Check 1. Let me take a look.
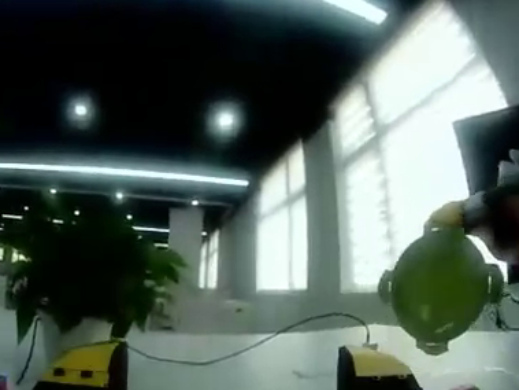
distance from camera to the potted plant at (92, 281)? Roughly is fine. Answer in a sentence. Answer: The depth is 0.4 meters.
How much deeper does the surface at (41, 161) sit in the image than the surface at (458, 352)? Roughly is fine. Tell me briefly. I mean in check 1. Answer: Roughly 3.0 meters.
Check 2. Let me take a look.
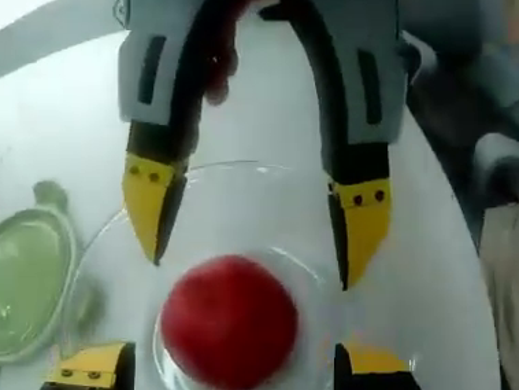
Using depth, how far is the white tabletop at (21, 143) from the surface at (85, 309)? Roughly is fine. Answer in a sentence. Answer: I'd say 0.3 meters.
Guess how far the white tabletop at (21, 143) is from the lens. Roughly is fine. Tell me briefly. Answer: Close to 0.3 meters.
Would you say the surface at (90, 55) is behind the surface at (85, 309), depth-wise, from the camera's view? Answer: yes
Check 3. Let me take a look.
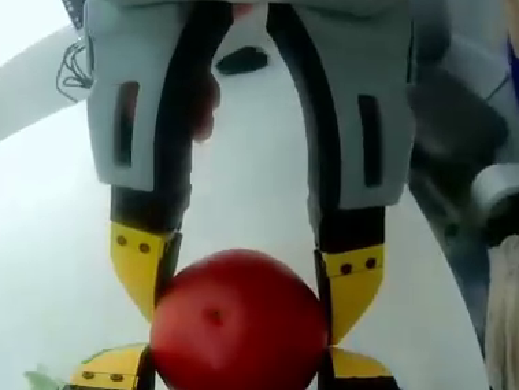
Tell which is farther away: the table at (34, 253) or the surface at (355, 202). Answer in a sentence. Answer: The farther one is the table at (34, 253).
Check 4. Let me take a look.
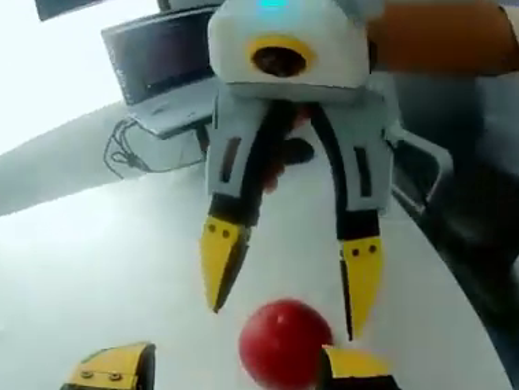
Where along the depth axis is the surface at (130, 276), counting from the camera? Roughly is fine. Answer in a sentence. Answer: The camera is 0.3 meters from the surface at (130, 276).
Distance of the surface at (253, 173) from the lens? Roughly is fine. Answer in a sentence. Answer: The depth is 0.2 meters.
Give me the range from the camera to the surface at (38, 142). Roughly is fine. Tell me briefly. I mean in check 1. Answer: Somewhere near 3.2 meters.
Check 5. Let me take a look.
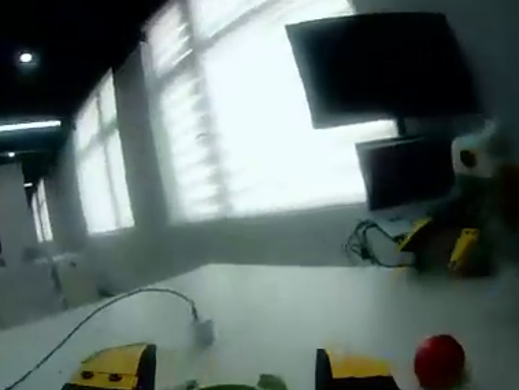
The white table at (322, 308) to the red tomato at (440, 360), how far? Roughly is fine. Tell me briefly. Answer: Estimated: 0.4 meters.
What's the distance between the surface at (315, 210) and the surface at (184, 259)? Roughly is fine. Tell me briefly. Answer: Roughly 1.2 meters.
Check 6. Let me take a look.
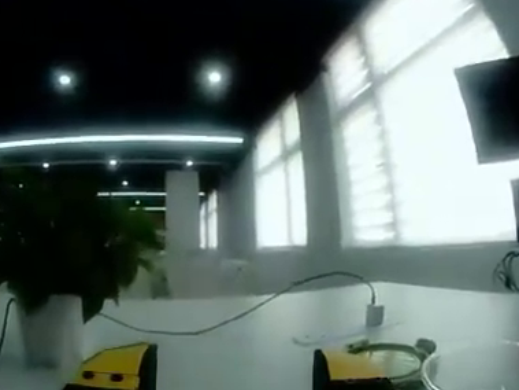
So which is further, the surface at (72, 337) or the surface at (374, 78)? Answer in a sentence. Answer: The surface at (374, 78), it's more distant.
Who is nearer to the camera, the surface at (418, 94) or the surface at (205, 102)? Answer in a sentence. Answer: I'd say the surface at (418, 94).
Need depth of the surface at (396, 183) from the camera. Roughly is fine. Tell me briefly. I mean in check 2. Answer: Roughly 0.2 meters.
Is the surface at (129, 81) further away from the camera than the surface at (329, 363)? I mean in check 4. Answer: yes
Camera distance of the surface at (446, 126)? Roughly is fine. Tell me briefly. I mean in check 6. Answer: About 1.4 meters from the camera.
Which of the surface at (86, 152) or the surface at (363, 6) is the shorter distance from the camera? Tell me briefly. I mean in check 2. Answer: The surface at (363, 6).
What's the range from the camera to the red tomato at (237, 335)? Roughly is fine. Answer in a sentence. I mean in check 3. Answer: It's about 0.1 meters away.
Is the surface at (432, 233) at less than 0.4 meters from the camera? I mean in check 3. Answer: yes
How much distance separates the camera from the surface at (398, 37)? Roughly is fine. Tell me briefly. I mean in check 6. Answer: Close to 1.7 meters.
